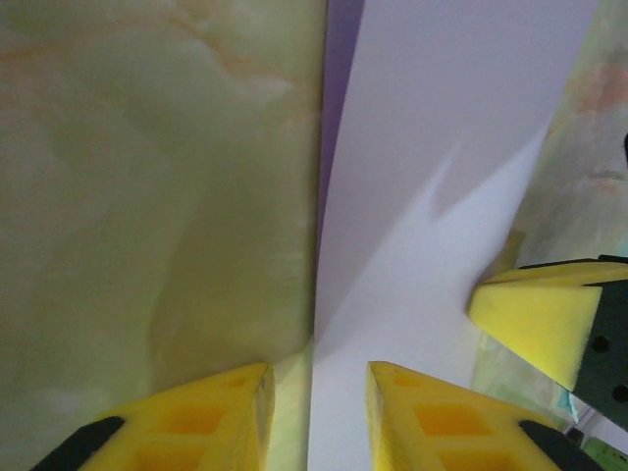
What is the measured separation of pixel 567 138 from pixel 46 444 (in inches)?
8.19

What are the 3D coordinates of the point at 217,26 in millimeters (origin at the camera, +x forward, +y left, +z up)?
(63, 16, 34)

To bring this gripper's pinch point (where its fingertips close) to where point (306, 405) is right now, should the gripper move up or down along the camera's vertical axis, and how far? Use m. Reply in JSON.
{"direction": "down", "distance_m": 0.017}

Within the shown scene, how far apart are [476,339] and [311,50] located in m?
0.14

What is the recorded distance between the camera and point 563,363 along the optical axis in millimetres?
128

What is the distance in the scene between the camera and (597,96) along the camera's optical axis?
18.1 cm

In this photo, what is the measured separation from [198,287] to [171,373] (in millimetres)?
18

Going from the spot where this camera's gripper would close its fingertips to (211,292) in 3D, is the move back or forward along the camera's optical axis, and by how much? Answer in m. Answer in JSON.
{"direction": "back", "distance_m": 0.019}

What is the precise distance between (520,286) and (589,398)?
41 millimetres

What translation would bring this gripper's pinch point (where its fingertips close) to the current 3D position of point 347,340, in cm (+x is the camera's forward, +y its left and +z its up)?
(1.4, -0.9, 0.0)

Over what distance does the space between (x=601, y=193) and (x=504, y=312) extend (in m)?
0.15

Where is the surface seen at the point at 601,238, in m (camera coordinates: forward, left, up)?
(0.262, -0.197, -0.003)

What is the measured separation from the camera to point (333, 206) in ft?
0.30

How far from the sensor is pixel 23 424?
0.06m

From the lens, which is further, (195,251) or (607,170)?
(607,170)

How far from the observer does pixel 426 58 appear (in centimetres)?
9.7

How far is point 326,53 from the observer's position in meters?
0.08

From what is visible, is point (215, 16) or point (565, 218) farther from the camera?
point (565, 218)

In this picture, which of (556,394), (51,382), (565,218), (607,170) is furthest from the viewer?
(556,394)

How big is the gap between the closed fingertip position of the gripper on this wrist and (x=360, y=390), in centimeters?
3.5

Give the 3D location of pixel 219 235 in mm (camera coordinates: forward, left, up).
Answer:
(74, 18, 0)

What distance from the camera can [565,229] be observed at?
0.21 m

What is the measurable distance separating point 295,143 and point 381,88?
2.7 cm

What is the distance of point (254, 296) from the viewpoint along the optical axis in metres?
0.08

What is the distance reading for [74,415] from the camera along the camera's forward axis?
0.216 feet

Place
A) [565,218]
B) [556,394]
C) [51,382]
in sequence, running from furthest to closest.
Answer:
[556,394], [565,218], [51,382]
